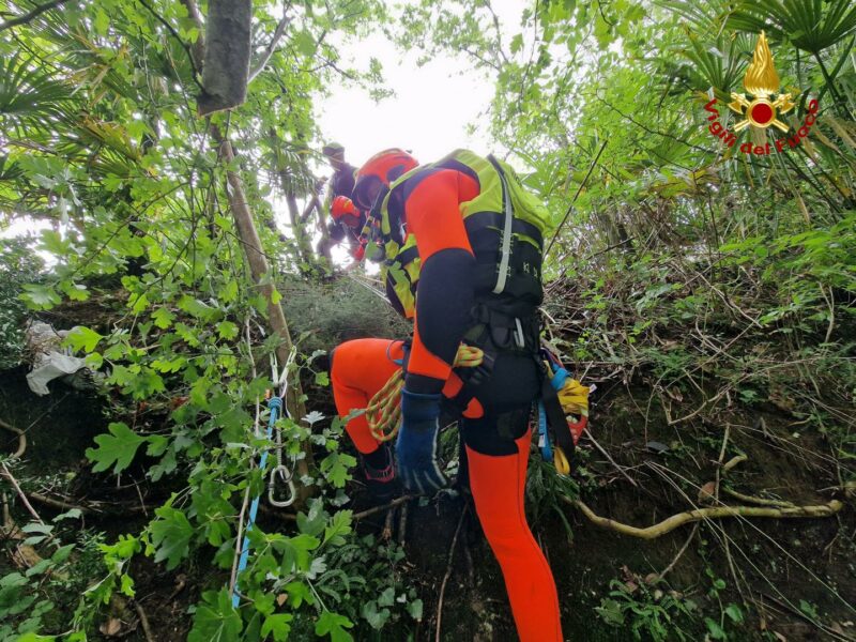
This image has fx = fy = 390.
How much is the width of the white plastic debris at (49, 356), in feet?
0.7
Looking at this photo, what's the depth of the yellow rope at (392, 396), in feet?
4.0
Please report the distance between the lens and the white plastic debris at (49, 356). (in feet)
5.4
